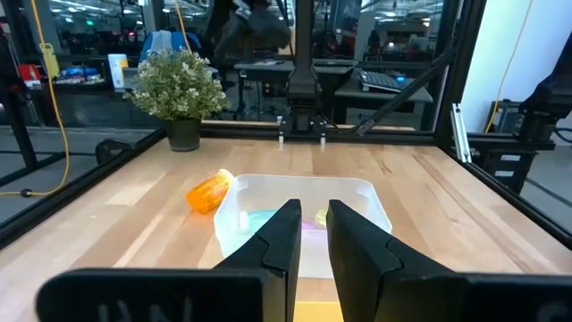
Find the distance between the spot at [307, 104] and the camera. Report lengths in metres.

0.72

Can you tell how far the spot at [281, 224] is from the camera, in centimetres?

8

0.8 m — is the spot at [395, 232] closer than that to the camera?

yes

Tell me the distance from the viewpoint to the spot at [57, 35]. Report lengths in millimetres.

3023

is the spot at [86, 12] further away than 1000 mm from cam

yes

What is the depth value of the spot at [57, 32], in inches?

119

